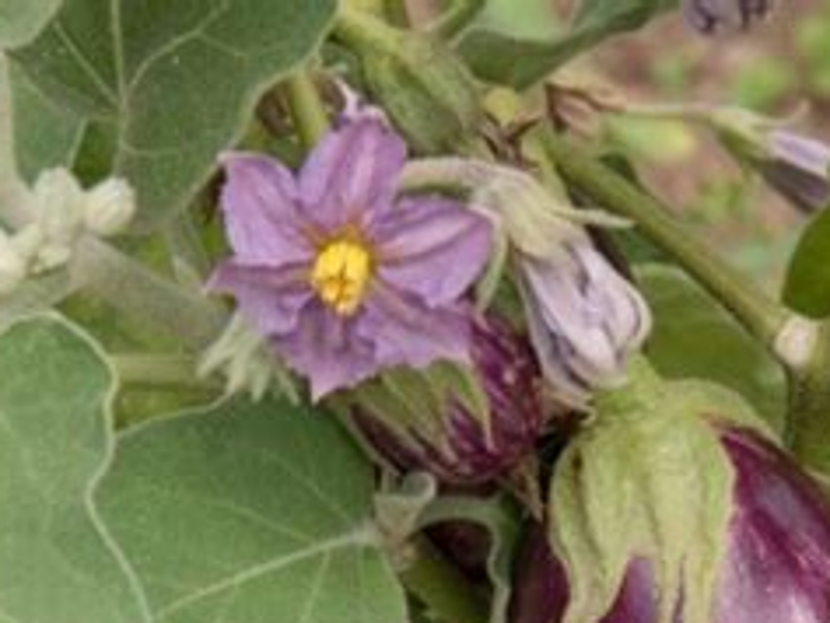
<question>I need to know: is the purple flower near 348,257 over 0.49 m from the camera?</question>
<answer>yes</answer>
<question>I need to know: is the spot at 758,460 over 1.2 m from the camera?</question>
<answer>no</answer>
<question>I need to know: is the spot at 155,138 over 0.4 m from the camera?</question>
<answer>yes</answer>
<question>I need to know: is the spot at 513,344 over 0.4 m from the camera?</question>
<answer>yes</answer>
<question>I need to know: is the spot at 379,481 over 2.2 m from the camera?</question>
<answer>no</answer>
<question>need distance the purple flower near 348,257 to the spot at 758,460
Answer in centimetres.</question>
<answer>10.3 cm</answer>
